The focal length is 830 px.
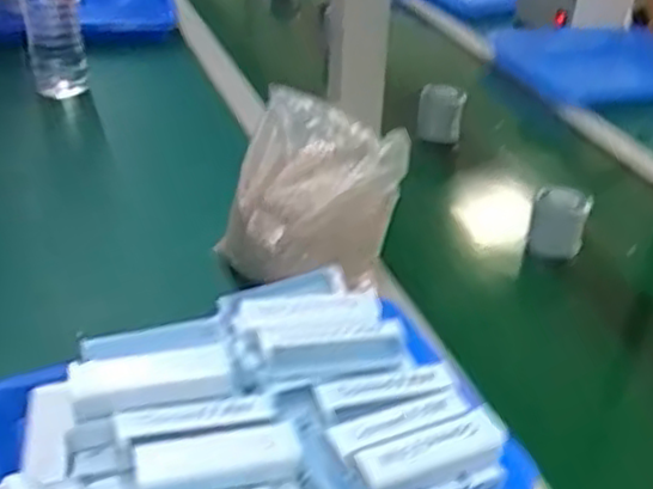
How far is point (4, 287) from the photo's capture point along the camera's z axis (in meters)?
1.496

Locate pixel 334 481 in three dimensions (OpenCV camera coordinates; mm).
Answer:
(5, 158, 546)

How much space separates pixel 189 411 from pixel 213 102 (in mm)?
927

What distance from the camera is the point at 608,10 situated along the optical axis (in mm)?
1445

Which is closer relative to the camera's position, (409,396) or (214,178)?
(409,396)

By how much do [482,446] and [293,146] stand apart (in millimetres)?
334

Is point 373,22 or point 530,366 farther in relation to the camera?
point 530,366

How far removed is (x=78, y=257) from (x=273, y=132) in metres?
0.831

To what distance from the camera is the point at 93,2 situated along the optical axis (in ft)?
5.088

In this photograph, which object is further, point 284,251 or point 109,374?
point 284,251

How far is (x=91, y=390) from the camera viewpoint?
1.789 feet

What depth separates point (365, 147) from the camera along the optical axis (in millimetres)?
709

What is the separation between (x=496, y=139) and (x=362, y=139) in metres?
0.830

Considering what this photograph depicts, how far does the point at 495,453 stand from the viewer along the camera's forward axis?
540 mm

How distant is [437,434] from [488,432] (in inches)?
1.38

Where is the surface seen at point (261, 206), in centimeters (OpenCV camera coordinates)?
(-5.4, -3.1, 71.3)

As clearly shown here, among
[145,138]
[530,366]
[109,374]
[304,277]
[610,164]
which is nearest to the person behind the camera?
[109,374]

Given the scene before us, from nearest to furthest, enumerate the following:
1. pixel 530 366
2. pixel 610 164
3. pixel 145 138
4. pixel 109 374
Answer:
1. pixel 109 374
2. pixel 530 366
3. pixel 145 138
4. pixel 610 164

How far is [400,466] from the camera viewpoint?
51.2cm

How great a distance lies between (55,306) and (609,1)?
110.7cm

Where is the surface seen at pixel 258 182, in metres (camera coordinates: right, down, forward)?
(-0.057, -0.053, 0.735)

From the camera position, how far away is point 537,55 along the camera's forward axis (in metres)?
1.394

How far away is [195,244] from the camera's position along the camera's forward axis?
59.37 inches
